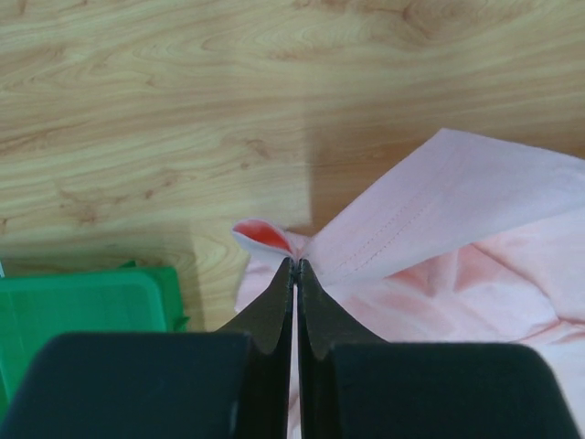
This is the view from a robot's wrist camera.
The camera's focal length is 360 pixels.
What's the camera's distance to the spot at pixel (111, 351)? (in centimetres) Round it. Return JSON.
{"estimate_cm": 3}
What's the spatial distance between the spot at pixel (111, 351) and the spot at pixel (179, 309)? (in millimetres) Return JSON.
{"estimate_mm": 330}
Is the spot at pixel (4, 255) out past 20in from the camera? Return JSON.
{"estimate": false}
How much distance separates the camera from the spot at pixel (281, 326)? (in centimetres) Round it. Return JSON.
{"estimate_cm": 8}
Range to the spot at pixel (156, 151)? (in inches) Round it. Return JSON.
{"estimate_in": 13}
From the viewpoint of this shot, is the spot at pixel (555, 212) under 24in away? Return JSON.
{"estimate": true}
